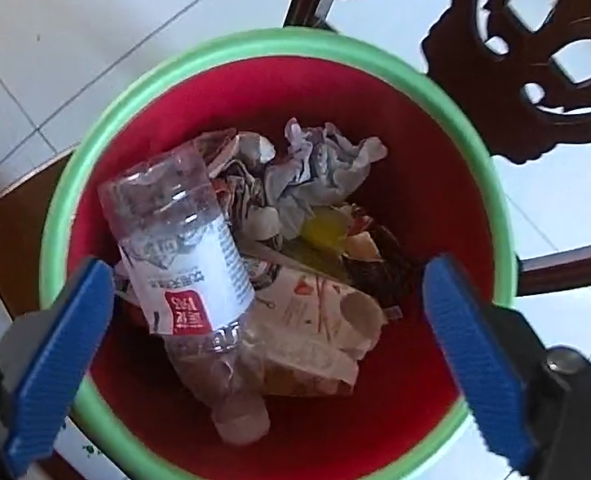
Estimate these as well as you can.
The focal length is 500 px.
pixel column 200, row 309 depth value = 241 mm
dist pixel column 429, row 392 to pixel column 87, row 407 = 186 mm
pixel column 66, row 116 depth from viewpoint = 878 mm
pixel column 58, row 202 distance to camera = 221 mm
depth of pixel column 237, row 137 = 292 mm
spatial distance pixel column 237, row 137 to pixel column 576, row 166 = 1079 mm
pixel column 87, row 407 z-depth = 202 mm
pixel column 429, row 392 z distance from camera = 282 mm
